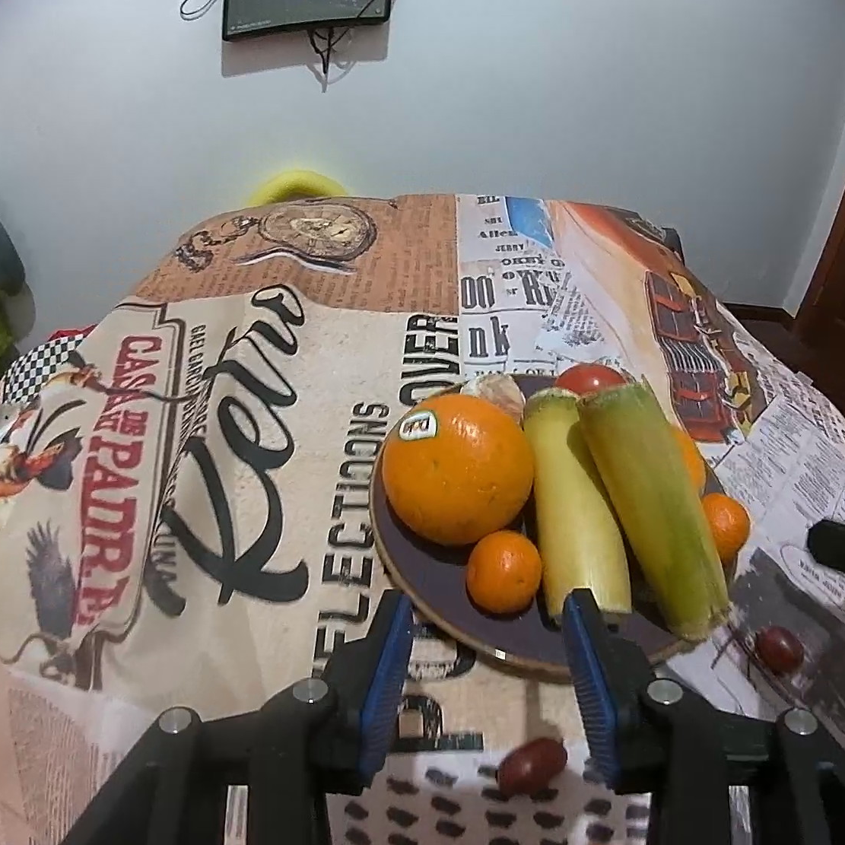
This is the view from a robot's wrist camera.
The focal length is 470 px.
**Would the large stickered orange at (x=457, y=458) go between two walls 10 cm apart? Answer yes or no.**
yes

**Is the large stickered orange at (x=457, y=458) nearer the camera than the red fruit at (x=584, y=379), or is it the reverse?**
the large stickered orange

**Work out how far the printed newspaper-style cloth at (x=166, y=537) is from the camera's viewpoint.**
18.5 cm

